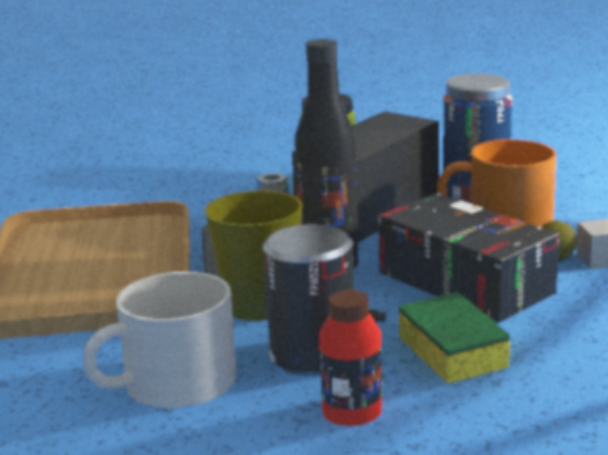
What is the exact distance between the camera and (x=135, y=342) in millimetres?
900

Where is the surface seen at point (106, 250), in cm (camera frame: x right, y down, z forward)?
(-20.6, 2.3, 120.6)

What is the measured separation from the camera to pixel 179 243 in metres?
1.213

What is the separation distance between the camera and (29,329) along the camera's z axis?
103.7 centimetres

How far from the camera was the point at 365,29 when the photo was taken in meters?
2.165

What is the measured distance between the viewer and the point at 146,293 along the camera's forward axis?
0.958 metres

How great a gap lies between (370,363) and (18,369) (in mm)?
318

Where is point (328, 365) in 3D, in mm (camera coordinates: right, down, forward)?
(19, 105, 858)

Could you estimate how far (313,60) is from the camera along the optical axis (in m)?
1.061

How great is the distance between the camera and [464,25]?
7.162 feet

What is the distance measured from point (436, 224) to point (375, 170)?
14.5 centimetres

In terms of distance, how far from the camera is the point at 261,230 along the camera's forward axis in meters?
0.996

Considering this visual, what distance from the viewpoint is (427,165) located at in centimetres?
128.2

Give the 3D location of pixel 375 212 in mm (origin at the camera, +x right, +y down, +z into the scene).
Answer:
(77, -16, 1213)
